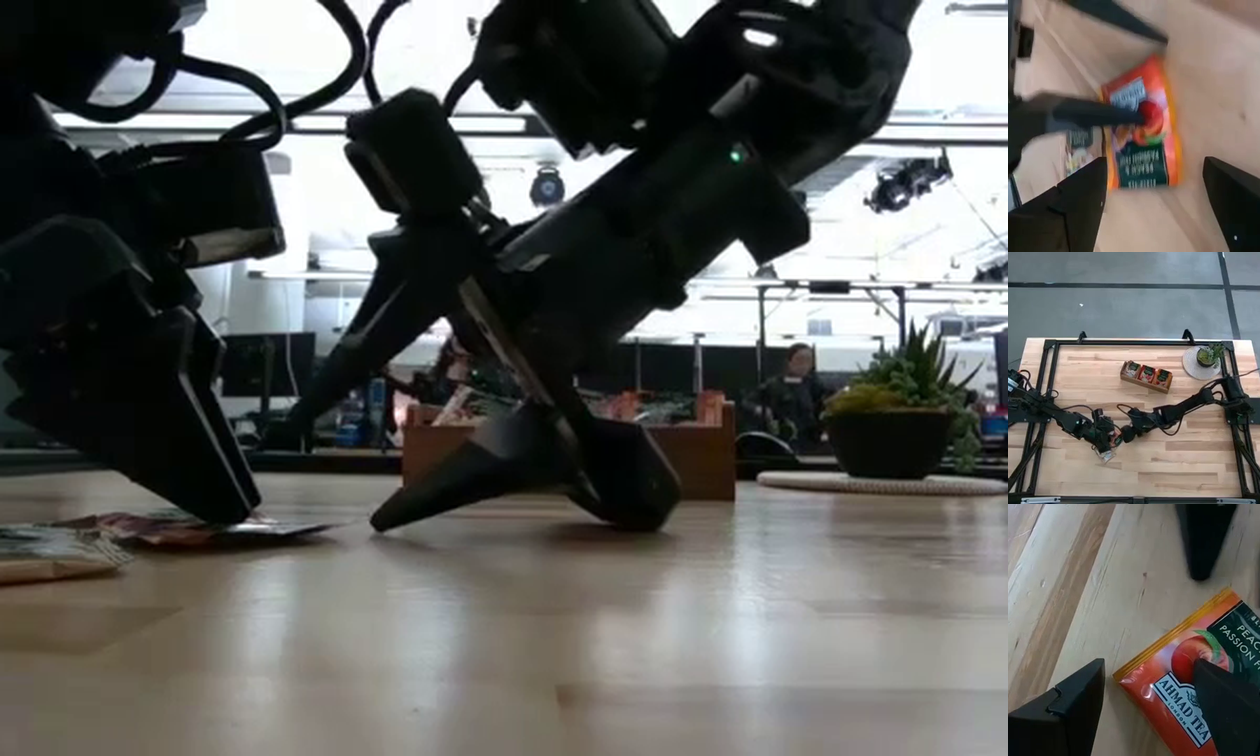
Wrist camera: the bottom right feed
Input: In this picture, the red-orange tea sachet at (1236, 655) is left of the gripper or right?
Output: Confirmed: right.
